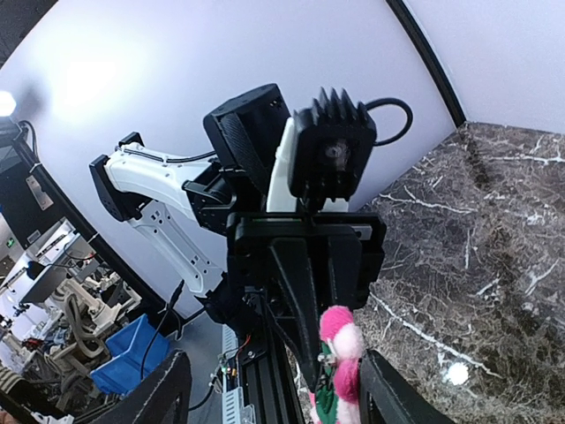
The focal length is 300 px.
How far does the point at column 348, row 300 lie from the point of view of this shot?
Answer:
145 millimetres
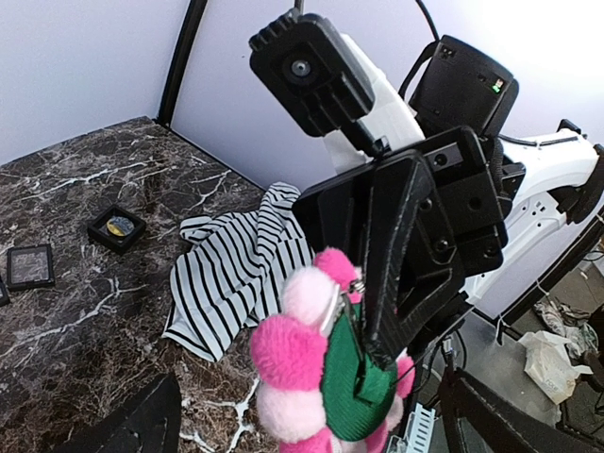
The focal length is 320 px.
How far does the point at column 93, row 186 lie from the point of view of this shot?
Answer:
494 millimetres
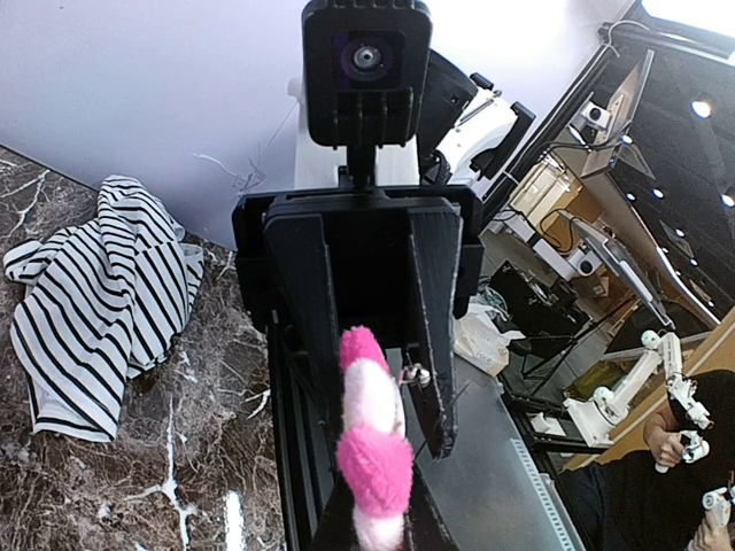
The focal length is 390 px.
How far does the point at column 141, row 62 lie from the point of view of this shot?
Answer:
478 millimetres
